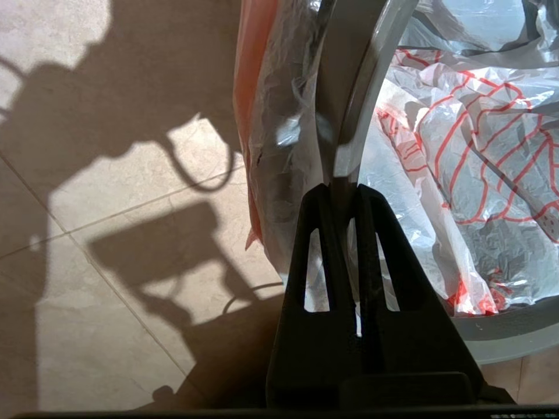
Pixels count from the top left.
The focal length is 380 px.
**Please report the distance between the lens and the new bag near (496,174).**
It's roughly 21.5 centimeters from the lens.

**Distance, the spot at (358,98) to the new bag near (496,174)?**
Looks like 15.2 centimeters.

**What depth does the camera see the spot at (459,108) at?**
Its depth is about 23.4 centimeters.

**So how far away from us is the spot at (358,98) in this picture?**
The camera is 10.7 centimeters from the spot at (358,98).

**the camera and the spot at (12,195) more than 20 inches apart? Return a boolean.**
false

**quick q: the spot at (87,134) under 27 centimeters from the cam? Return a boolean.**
false

